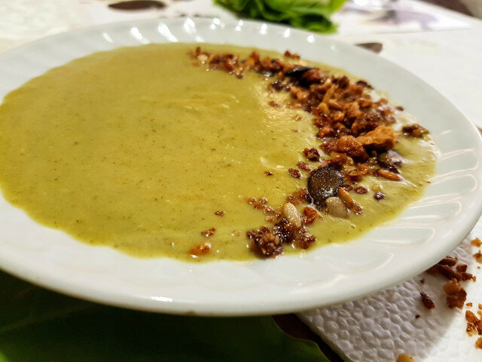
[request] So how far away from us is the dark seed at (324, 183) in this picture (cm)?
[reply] I'd say 25.3 cm.
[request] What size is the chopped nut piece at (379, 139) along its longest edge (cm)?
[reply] around 1.7 cm
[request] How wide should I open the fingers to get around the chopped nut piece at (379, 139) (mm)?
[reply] roughly 10 mm
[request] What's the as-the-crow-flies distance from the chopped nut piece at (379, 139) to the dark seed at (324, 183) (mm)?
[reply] Looks like 43 mm.
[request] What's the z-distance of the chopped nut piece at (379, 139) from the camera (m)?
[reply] About 0.281 m from the camera.
